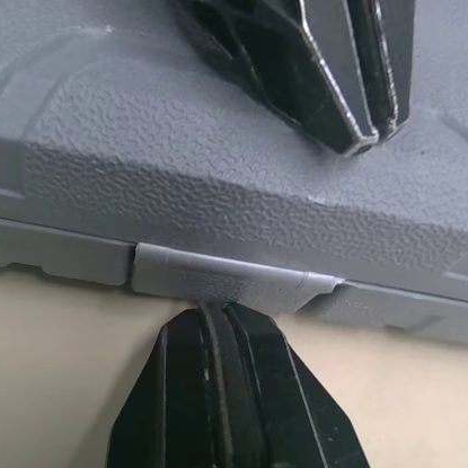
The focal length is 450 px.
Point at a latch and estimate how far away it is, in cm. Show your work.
Location: (222, 281)
Edges: (132, 266), (314, 298)
Apparent size = √((314 - 132)² + (298 - 266)²) = 185 px
Physical size ≈ 3.6 cm
Distance = focal length · physical size / apparent size = 450 · 3.6 / 185 = 8.8 cm
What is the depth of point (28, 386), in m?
0.091
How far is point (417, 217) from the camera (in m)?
0.073
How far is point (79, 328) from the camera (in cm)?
9.8
